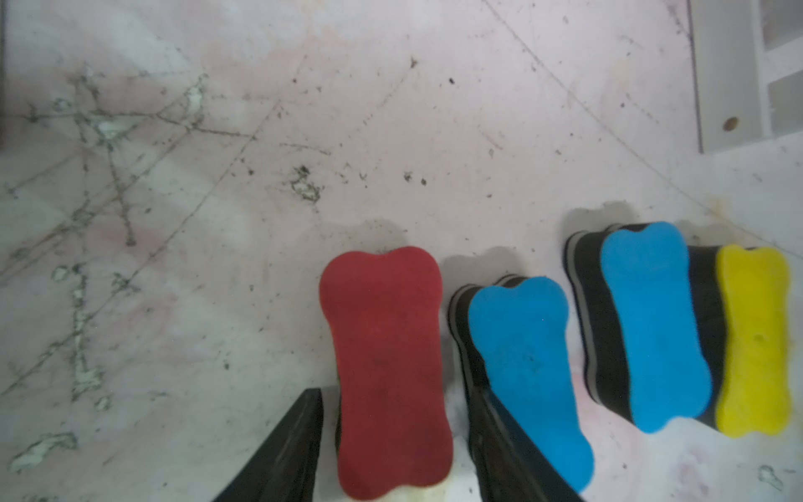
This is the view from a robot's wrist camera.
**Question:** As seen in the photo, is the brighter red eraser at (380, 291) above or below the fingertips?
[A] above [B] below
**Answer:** [A] above

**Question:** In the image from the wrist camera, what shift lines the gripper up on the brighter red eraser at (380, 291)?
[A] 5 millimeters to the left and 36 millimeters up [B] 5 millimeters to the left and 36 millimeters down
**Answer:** [A] 5 millimeters to the left and 36 millimeters up

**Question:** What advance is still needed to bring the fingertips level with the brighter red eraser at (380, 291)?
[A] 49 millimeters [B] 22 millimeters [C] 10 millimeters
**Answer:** [C] 10 millimeters

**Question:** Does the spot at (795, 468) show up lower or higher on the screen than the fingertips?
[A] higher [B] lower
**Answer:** [B] lower

